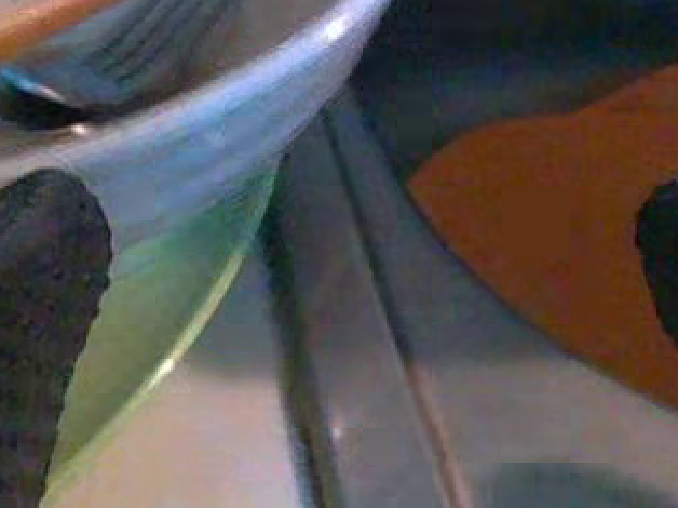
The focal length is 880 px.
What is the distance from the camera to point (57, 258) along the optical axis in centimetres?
8.8

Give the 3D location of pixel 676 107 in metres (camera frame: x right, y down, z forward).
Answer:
(0.156, -0.068, 0.404)

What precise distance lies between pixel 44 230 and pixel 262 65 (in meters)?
0.04

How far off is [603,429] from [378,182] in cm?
7.5

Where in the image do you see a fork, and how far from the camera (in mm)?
(109, 55), 181 mm

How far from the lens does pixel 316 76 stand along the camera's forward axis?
125mm

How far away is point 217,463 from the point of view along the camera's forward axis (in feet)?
0.50

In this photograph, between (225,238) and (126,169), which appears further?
(225,238)

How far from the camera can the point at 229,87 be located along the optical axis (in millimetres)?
110

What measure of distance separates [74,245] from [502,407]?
0.10 meters

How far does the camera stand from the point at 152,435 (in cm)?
15.7

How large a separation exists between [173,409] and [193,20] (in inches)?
3.37

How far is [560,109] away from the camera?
0.46 m

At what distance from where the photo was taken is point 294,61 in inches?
4.51

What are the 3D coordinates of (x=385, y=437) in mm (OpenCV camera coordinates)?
(8, 31, 157)

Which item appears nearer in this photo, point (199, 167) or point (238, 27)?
point (199, 167)

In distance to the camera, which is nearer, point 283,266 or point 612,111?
point 283,266

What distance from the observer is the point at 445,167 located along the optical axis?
15.32 inches
